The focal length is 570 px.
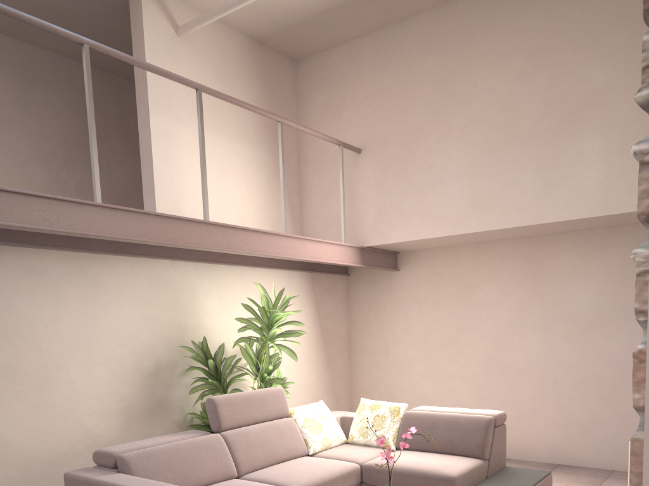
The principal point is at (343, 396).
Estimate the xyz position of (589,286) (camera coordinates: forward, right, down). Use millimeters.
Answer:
(5335, 2282, -1016)

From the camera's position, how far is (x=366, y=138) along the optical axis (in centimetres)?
576

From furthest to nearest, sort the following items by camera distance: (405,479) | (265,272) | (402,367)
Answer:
(402,367)
(265,272)
(405,479)

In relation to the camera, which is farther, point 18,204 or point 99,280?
point 99,280

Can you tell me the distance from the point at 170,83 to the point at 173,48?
31 centimetres

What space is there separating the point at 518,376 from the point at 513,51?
114 inches

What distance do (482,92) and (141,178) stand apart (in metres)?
3.92

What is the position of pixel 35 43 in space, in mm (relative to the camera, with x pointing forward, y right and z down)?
(5598, -3003, -3438)

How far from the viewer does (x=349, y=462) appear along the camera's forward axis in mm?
4490

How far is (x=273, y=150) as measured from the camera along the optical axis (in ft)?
19.5

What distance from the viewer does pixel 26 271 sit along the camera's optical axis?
155 inches

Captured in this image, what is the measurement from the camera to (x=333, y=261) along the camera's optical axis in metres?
5.48

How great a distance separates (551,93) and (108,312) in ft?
13.0

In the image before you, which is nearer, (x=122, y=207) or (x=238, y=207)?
(x=122, y=207)

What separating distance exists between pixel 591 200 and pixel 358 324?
301cm

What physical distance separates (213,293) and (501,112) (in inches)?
117

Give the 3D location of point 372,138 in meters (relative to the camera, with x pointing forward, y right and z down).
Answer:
(5.72, 0.29, -2.57)

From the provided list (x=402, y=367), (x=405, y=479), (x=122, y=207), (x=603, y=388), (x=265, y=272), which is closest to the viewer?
(x=122, y=207)

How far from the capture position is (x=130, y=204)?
21.5 ft

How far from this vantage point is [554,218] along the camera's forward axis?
480 centimetres

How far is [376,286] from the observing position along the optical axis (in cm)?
669

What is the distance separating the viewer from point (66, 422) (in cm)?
420

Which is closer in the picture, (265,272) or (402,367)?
(265,272)
